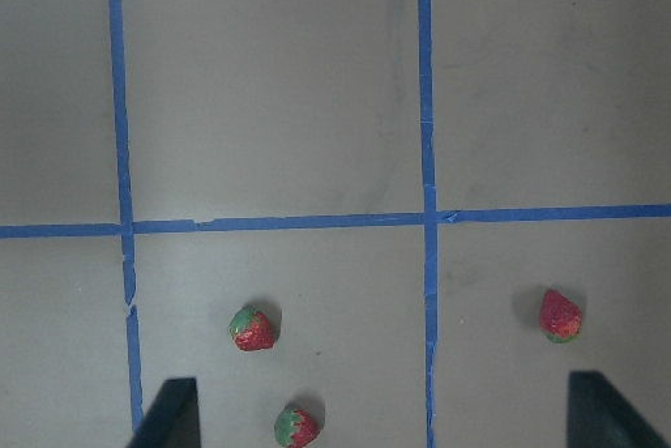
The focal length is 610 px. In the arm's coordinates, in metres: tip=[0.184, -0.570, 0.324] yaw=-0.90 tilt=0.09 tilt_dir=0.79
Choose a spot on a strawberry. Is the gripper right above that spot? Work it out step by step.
Strawberry: pixel (559, 312)
Where the gripper would land: (358, 236)
Offset right in the image ≈ 0.151 m
Offset up in the image ≈ -0.060 m
Image right, in the arm's axes = (cos(yaw), sin(yaw)) = (cos(-0.90), sin(-0.90)) = (0.622, -0.783)
Image up, in the arm's axes = (-sin(yaw), cos(yaw)) = (0.783, 0.622)
Move = offset right × image right + offset up × image up = 0.151 × (0.622, -0.783) + (-0.060) × (0.783, 0.622) = (0.047, -0.156) m
Goal = tip + move = (0.184, -0.570) + (0.047, -0.156) = (0.231, -0.726) m
Distance to move = √(0.047² + (-0.156)²) = 0.163 m
Lined up (within 0.02 m)? 0.163 ≥ 0.02, so no
